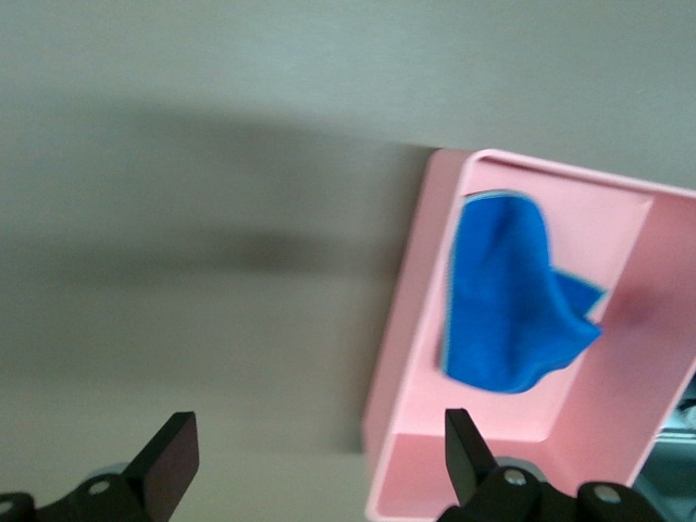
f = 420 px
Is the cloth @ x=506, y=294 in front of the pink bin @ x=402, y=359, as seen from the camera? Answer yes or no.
no
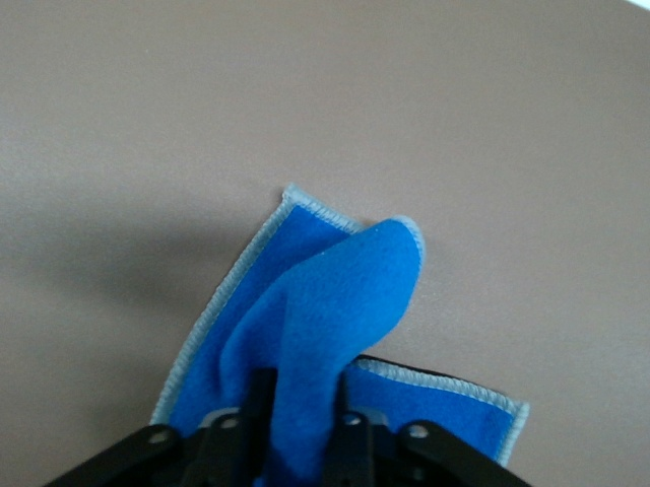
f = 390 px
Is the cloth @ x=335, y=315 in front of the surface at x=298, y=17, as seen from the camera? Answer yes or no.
yes
